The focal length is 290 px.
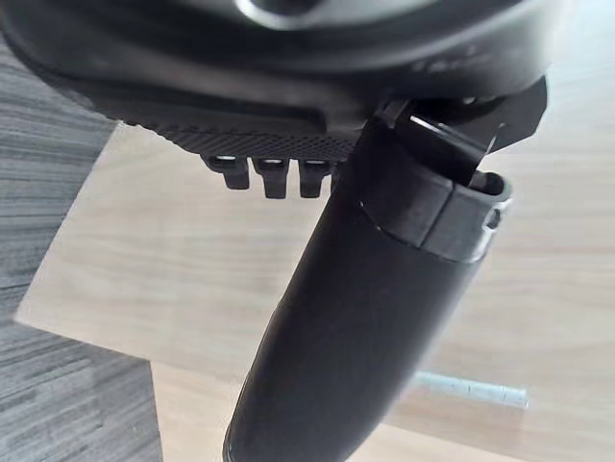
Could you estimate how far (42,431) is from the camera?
0.514m

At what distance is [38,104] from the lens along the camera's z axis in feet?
1.770

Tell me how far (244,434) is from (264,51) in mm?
74

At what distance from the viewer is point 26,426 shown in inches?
19.42

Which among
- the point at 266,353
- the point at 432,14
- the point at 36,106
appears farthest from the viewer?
the point at 36,106

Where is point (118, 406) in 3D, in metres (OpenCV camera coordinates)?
(-0.442, 0.354, 0.633)

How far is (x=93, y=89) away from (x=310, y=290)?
49 mm

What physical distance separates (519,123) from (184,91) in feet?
0.245

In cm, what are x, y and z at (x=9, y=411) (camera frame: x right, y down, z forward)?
(-53.0, 28.3, 47.4)

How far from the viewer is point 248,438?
6.4 centimetres

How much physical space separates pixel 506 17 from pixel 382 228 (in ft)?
0.112

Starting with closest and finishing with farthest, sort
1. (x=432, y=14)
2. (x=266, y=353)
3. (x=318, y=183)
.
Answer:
(x=432, y=14), (x=266, y=353), (x=318, y=183)

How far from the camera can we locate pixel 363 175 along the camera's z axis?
0.052 m

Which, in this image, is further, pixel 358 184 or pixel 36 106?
pixel 36 106

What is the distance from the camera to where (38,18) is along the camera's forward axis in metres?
0.036

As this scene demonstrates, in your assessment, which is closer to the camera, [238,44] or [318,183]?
[238,44]

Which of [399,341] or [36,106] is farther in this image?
[36,106]

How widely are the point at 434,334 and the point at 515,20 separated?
0.162 ft

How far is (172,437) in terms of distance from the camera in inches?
27.65

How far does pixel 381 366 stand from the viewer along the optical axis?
5.2 cm

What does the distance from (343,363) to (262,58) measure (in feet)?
0.167

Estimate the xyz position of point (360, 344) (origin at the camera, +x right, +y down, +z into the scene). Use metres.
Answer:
(0.008, 0.018, 0.051)

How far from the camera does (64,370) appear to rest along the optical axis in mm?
553
